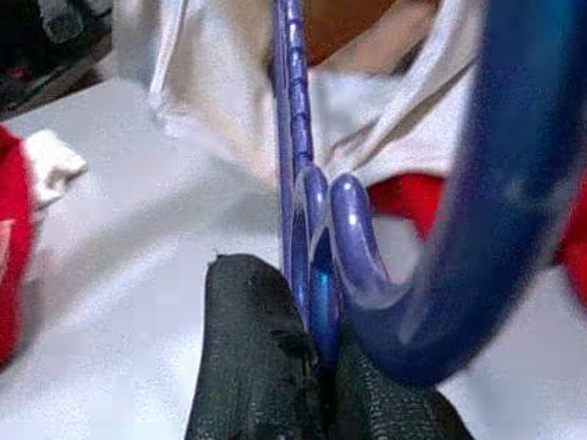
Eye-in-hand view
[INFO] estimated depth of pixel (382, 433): 6 centimeters
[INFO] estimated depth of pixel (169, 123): 26 centimeters
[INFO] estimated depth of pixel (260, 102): 27 centimeters
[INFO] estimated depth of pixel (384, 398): 6 centimeters
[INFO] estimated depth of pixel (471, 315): 5 centimeters
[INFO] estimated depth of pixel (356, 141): 29 centimeters
